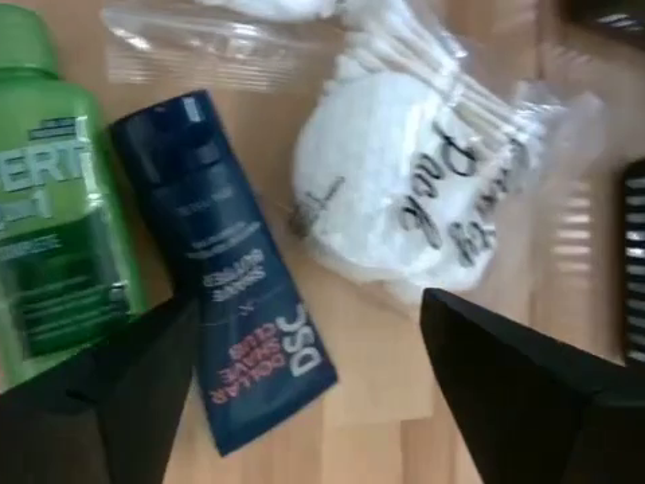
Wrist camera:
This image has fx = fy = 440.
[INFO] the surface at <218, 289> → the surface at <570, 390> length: 3.1 inches
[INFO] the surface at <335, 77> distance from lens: 5.2 inches
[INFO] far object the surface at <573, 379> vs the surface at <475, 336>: The surface at <475, 336>
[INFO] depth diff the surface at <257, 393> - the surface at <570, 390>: 2.5 inches
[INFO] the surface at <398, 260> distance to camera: 5.2 inches
